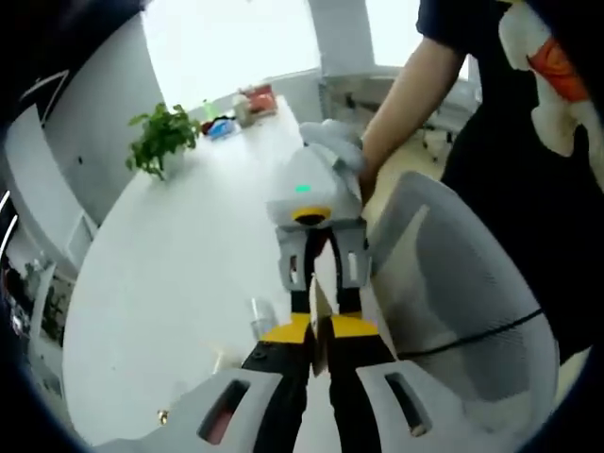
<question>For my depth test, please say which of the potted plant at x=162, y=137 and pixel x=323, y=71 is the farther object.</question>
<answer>Pixel x=323, y=71.</answer>
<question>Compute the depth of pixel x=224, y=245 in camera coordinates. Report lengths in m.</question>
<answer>0.406 m.</answer>
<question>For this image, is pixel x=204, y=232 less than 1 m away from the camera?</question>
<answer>Yes.</answer>
